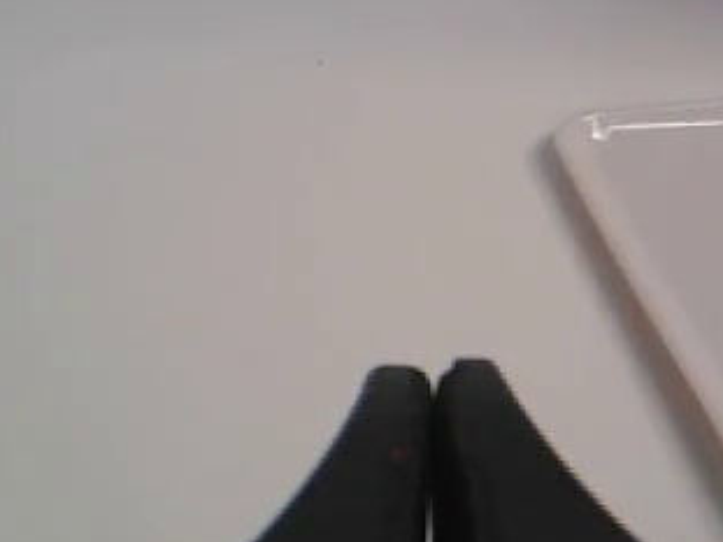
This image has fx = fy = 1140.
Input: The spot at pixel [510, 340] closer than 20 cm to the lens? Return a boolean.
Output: False
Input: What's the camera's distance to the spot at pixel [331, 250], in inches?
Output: ~17 in.
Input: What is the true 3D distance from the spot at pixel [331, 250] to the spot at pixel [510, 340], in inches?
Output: ~3 in.
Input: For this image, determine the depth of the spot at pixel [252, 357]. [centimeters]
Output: ~39 cm.
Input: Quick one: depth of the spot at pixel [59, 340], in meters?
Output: ~0.39 m.
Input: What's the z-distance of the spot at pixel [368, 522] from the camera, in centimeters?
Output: ~9 cm.
